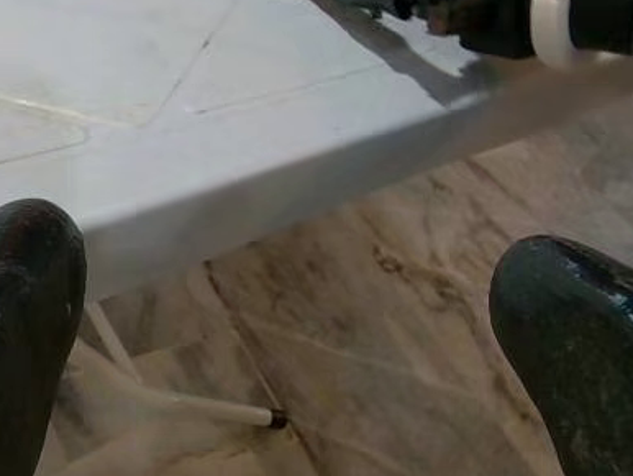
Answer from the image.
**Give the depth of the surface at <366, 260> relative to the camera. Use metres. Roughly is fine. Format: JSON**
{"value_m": 1.17}

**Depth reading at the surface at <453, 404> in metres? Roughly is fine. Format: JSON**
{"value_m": 1.04}

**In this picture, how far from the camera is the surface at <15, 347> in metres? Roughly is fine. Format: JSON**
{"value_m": 0.07}

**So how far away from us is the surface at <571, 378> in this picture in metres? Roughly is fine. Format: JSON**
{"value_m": 0.09}

